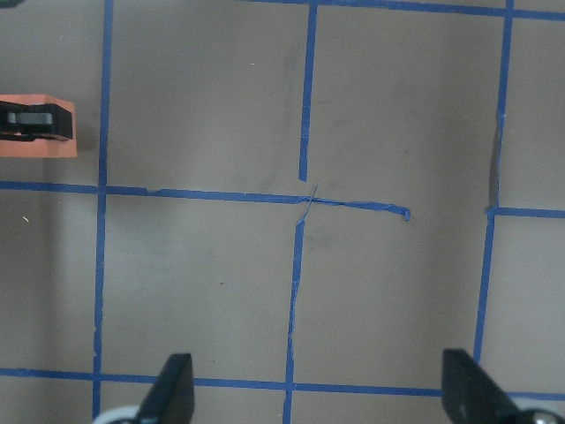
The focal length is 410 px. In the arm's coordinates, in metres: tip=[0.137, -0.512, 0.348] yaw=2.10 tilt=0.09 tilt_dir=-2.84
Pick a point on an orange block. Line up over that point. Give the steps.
Orange block: pixel (40, 147)
Going straight down, the gripper lands at: (291, 256)
Gap right in the picture ≈ -0.236 m
Gap up in the picture ≈ 0.122 m
Picture right, in the arm's axes = (cos(yaw), sin(yaw)) = (cos(2.10), sin(2.10)) = (-0.505, 0.863)
Picture up, in the arm's axes = (-sin(yaw), cos(yaw)) = (-0.863, -0.505)
Move = gap right × picture right + gap up × picture up = -0.236 × (-0.505, 0.863) + 0.122 × (-0.863, -0.505) = (0.014, -0.265) m
New position = tip + move = (0.137, -0.512) + (0.014, -0.265) = (0.151, -0.777) m
Distance to move = √(0.014² + (-0.265)²) = 0.265 m
Already lined up (within 0.02 m)? 0.265 ≥ 0.02, so no
